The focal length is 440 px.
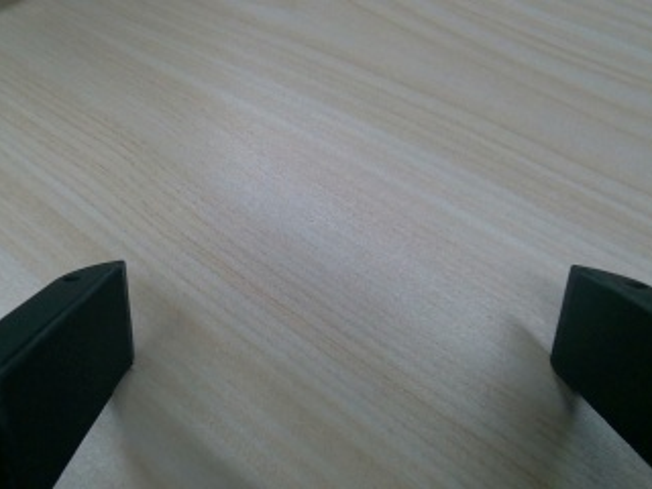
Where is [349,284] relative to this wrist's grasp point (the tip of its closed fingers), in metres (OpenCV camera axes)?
(0.004, 0.001, -0.009)

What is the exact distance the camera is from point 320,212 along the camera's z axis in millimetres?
113

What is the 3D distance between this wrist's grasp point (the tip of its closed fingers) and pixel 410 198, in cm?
2.9

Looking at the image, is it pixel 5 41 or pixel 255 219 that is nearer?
pixel 255 219

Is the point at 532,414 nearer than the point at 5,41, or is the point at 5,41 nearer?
the point at 532,414

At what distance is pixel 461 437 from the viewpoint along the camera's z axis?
0.296 feet

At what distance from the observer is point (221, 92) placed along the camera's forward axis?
0.426 feet

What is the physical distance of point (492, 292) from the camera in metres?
0.10

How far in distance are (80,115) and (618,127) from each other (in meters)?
0.15

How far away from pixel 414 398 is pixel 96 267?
0.07 m

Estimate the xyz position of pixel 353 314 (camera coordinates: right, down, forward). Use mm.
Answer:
(6, 16, 101)

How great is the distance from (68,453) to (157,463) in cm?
2.5

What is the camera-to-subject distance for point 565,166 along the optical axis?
12.5 cm

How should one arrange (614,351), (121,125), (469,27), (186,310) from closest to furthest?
(614,351) → (186,310) → (121,125) → (469,27)

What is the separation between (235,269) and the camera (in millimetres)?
104

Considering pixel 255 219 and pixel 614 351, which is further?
pixel 255 219

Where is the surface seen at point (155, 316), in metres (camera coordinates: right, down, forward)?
(-0.038, 0.016, 0.097)

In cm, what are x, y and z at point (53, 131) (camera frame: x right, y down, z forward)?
(-7.7, -3.2, 12.0)

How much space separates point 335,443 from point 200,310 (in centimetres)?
4.0

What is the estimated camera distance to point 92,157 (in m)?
0.12

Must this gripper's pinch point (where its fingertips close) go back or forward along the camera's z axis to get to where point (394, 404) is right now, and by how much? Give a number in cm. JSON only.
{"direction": "back", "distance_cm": 2.1}

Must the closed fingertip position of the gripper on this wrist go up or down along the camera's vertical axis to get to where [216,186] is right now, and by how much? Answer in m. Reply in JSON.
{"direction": "up", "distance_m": 0.024}

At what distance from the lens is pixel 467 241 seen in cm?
11.1

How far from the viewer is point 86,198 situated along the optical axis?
0.11 meters

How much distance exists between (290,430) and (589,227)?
0.09 meters

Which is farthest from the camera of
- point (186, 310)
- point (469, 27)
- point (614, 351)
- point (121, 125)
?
point (469, 27)
